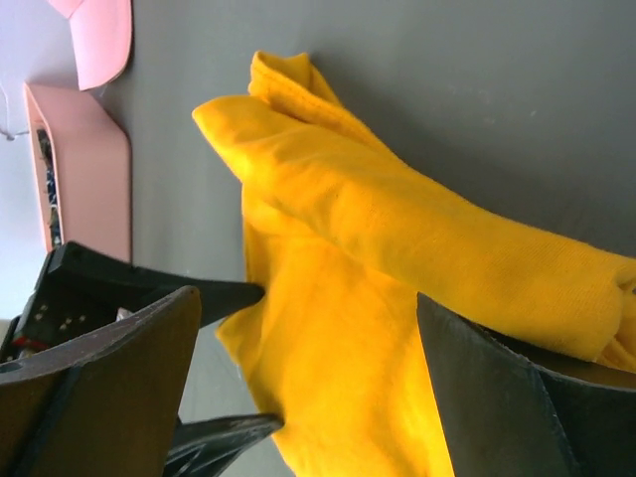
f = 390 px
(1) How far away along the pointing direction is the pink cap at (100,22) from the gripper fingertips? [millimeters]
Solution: 355
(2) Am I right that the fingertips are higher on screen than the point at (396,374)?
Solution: yes
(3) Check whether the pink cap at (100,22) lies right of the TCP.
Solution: no
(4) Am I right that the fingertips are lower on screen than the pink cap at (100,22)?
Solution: yes
